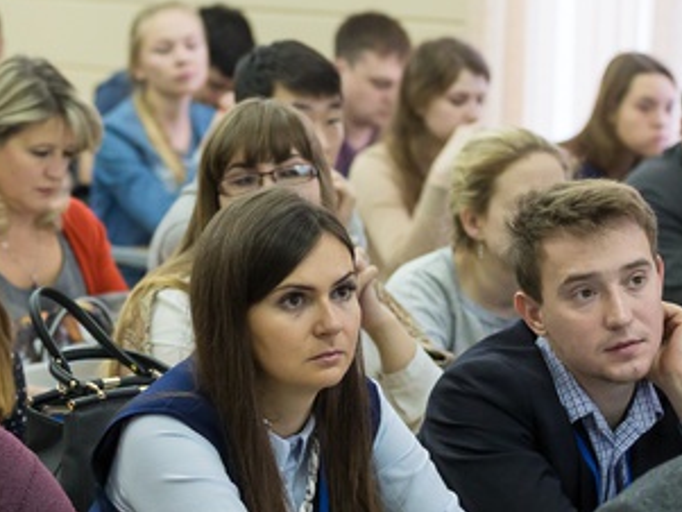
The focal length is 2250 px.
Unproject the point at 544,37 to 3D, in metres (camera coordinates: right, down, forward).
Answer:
(0.72, -0.77, 7.98)

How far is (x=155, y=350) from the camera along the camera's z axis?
162 inches

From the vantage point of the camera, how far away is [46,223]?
5.20 meters

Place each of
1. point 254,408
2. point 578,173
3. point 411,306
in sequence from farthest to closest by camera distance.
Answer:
point 578,173
point 411,306
point 254,408

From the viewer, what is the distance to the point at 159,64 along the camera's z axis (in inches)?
296

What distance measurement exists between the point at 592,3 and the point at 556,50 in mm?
224

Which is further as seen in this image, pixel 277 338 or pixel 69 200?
pixel 69 200

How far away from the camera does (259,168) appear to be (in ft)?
14.4

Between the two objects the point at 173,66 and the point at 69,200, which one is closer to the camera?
the point at 69,200

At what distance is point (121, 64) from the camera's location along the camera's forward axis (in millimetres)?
9215

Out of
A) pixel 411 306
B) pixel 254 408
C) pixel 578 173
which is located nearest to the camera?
pixel 254 408

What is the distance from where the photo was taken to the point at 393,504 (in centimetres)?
313

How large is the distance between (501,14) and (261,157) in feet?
12.6

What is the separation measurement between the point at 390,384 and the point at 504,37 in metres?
3.96

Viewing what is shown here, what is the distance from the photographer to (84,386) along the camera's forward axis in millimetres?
3582

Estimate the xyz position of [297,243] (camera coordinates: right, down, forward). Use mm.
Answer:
(-58, -17, 3009)

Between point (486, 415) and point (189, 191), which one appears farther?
point (189, 191)

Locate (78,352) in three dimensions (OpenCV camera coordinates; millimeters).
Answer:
(-448, 164, 3824)

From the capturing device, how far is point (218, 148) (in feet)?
14.5

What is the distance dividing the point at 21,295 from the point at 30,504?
91.5 inches

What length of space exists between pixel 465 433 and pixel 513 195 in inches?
49.4

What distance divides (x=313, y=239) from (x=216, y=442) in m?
0.31

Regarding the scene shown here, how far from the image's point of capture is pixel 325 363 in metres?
2.97
